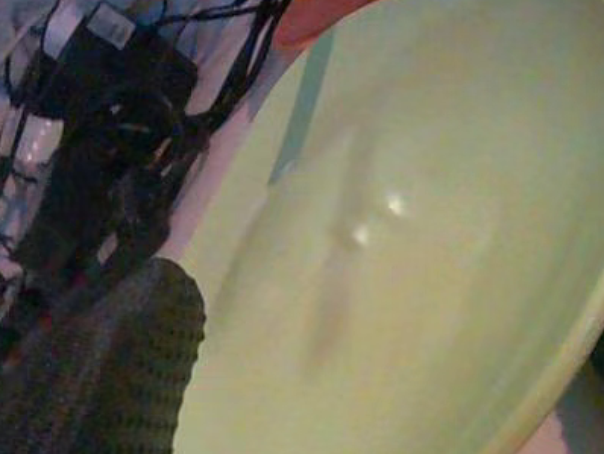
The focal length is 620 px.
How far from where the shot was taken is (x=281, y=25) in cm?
34.2

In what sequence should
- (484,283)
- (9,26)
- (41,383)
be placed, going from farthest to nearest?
(9,26), (484,283), (41,383)

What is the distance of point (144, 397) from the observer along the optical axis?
80 mm

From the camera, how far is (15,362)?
458 mm

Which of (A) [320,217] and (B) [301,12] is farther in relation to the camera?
(B) [301,12]

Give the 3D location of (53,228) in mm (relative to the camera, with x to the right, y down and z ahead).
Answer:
(-151, 2, 380)

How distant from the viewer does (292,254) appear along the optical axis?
0.205 metres

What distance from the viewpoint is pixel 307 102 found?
0.247 m

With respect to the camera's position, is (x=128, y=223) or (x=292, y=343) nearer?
(x=292, y=343)

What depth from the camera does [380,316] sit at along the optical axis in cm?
14.8

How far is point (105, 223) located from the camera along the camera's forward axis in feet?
1.322

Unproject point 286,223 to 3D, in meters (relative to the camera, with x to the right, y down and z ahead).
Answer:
(-0.006, 0.000, 0.221)

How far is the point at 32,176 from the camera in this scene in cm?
55.1

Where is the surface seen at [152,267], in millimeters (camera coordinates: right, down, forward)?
(-24, 7, 97)

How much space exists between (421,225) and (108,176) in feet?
1.041

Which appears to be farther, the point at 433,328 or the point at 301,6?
the point at 301,6

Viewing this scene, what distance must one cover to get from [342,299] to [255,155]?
11.5 cm

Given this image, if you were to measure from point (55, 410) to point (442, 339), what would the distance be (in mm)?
78

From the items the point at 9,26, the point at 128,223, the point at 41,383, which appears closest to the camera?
the point at 41,383

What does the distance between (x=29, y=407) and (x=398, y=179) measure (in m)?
0.126

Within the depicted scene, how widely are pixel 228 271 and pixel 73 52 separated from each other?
36.6cm

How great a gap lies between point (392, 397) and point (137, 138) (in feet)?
1.188

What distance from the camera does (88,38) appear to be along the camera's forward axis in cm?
52.4
